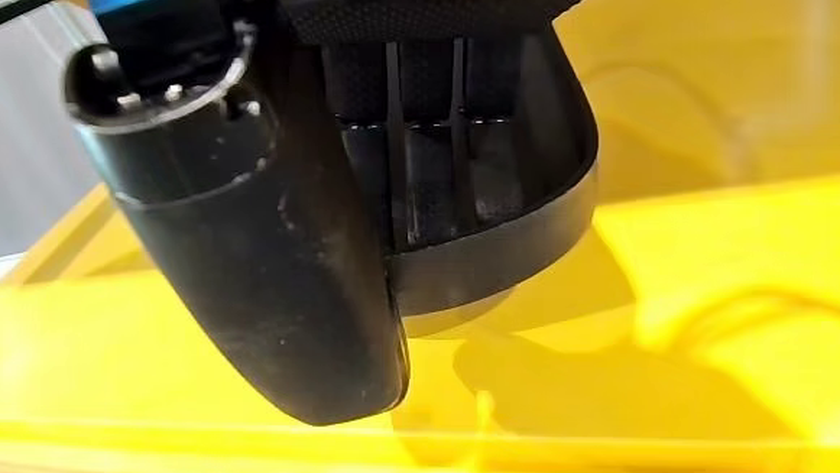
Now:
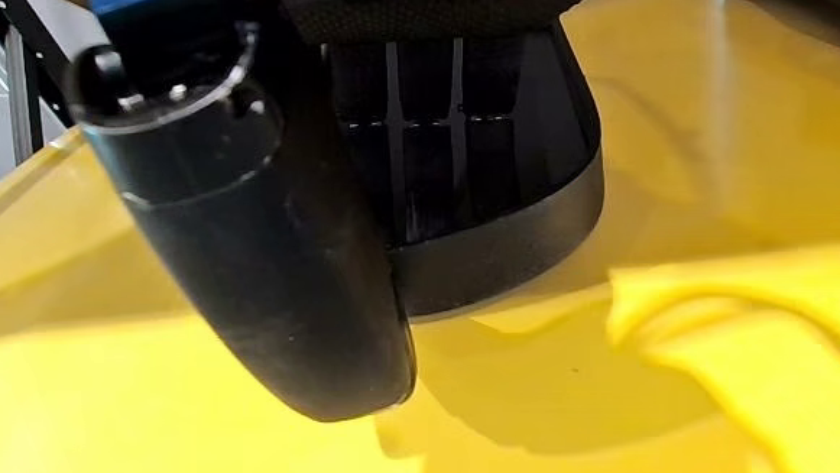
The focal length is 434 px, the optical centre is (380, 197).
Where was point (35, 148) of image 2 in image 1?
hidden
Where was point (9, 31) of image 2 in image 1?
hidden
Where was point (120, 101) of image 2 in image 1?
on the gripper
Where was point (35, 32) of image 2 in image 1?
hidden
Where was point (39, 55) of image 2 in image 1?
hidden
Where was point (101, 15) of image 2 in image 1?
on the gripper
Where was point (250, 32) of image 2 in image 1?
on the gripper
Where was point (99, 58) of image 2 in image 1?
on the gripper
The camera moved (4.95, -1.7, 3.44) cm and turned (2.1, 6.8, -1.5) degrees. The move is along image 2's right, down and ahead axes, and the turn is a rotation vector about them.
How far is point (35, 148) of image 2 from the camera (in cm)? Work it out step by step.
Same point in image 1: hidden, so can't triangulate
Depth by eye ≈ 53.6 cm
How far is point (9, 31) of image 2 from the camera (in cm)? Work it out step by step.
Same point in image 1: hidden, so can't triangulate
Depth by eye ≈ 51.4 cm
